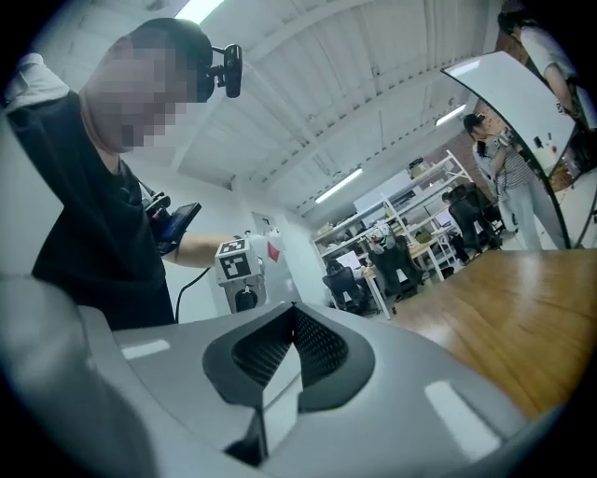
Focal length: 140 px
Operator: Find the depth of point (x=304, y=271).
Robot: 2.56 meters
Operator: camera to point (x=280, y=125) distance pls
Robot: 1.54 meters
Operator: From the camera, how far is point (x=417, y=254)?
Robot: 1.48 meters
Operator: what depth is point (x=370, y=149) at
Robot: 2.52 meters
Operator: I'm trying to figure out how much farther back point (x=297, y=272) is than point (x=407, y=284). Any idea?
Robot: 0.93 meters
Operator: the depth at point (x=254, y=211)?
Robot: 1.84 meters
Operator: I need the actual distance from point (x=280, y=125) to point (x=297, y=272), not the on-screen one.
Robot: 2.17 meters
